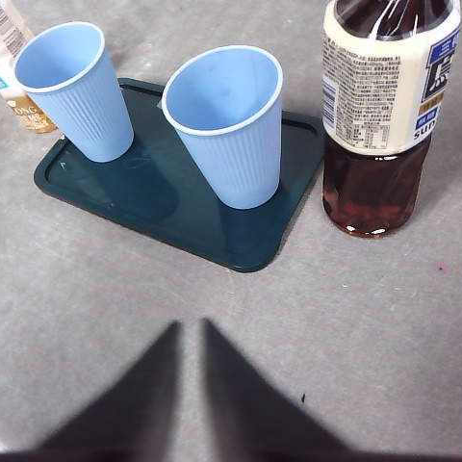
Using the gripper's own axes, the move from the fingertips to the dark tea bottle seen at <380, 105> is 9.0 centimetres right, 5.2 centimetres up and 11.0 centimetres forward.
